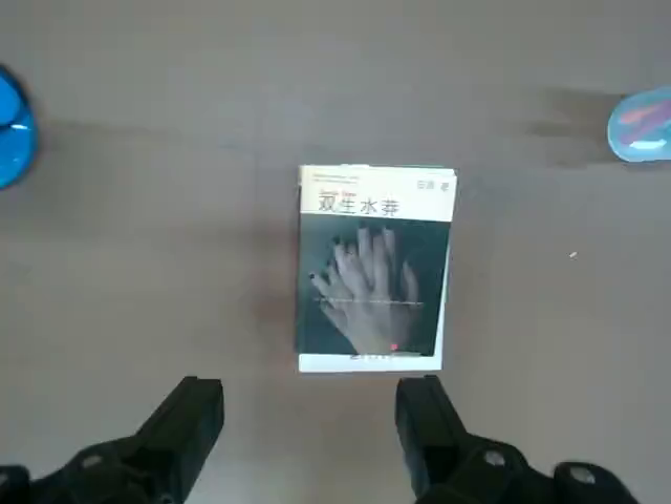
Q1. Give the depth of pixel 202,24 relative to the camera. A rough figure will do. Reply in plain English.
A1. Roughly 44 centimeters from the viewpoint.

Q2. Give the depth of pixel 185,372 relative to the camera. A rough figure will do. Reply in plain English.
A2. Roughly 51 centimeters from the viewpoint.

Q3. Give the depth of pixel 478,19 relative to the camera. A rough figure will do. Reply in plain English.
A3. Roughly 46 centimeters from the viewpoint.

Q4. Give the depth of pixel 223,212 relative to the camera. A rough figure will do. Reply in plain English.
A4. Roughly 48 centimeters from the viewpoint.

Q5. Give the depth of pixel 144,290 relative to the camera. A rough figure will do. Reply in plain English.
A5. Roughly 49 centimeters from the viewpoint.

Q6. Give the depth of pixel 171,306 relative to the camera. A rough figure will do. Reply in plain English.
A6. Roughly 49 centimeters from the viewpoint.

